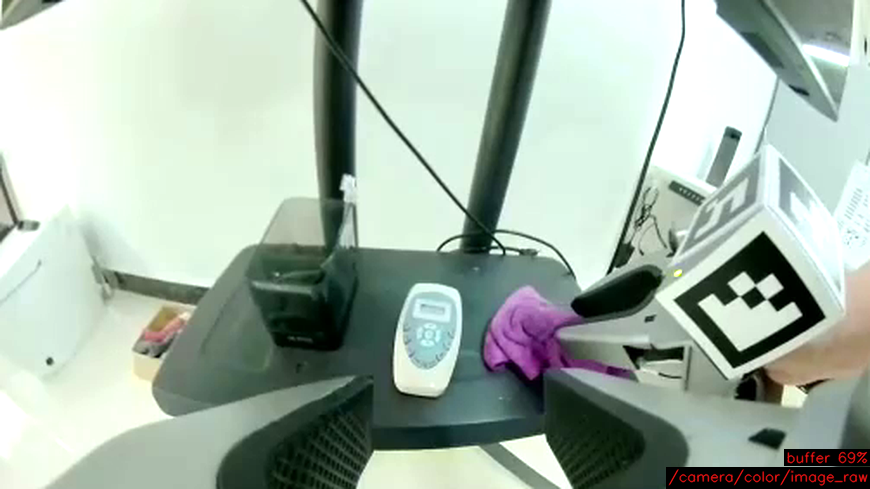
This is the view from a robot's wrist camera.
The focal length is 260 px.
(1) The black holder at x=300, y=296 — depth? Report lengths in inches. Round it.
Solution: 7 inches
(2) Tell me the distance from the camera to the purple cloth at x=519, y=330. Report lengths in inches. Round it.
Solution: 9 inches
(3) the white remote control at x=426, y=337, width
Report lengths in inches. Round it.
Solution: 2 inches
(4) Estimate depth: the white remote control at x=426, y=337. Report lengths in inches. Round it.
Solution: 9 inches
